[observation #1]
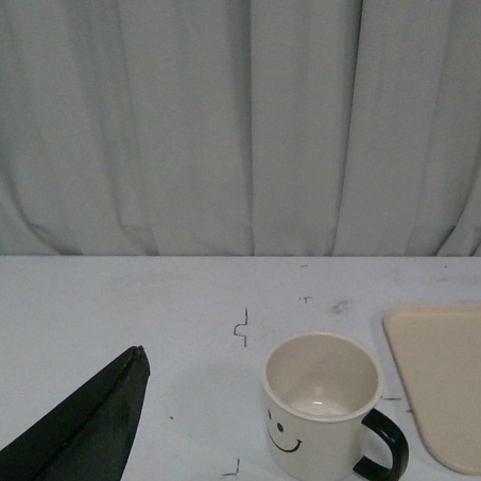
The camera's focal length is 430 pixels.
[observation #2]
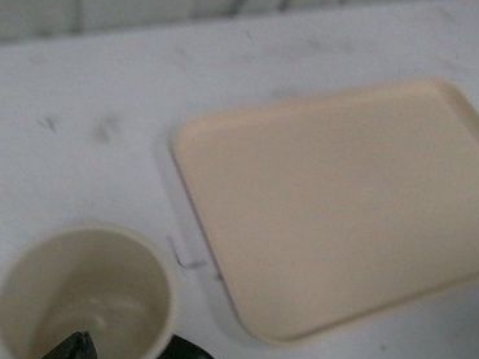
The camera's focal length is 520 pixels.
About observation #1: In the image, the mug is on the right.
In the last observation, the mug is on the left.
